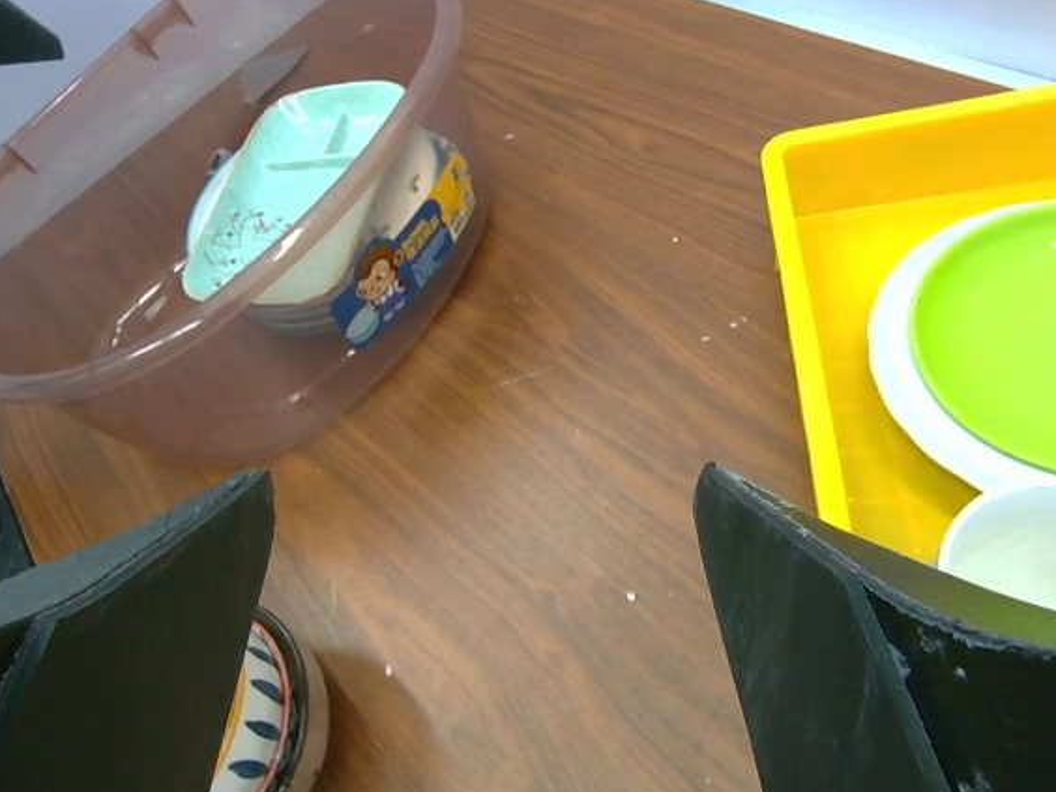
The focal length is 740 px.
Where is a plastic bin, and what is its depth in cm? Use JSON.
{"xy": [38, 289], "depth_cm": 56.5}
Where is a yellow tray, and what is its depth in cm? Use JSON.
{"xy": [862, 188], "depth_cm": 44.8}
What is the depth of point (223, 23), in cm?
61.4
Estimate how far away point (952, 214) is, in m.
0.440
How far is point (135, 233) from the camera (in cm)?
63.2
